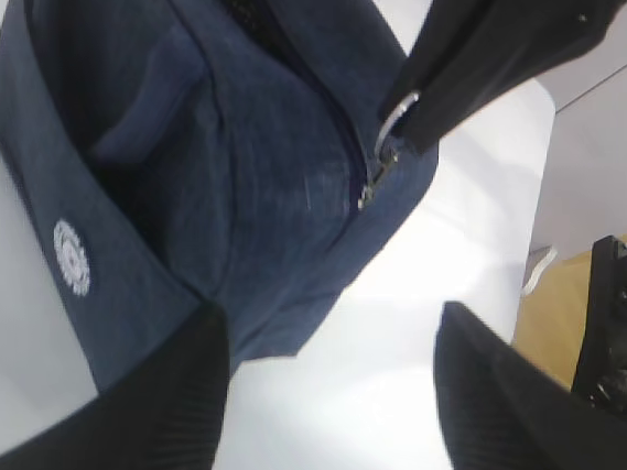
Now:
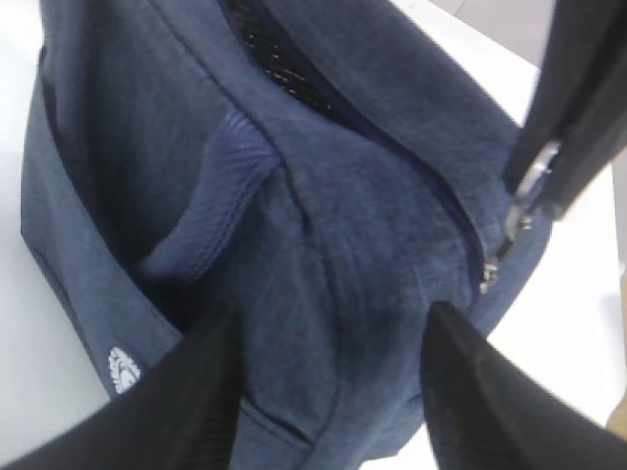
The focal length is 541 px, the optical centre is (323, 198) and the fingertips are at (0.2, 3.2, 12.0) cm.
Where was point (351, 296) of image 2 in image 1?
[248, 185]
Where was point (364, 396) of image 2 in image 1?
[249, 264]
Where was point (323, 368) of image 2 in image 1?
[220, 239]
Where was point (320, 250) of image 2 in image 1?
[228, 146]
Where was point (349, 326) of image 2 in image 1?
[243, 207]
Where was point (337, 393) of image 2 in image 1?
[229, 260]
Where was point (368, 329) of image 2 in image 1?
[257, 212]
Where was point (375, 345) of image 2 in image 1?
[262, 226]
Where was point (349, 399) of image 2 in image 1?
[238, 264]
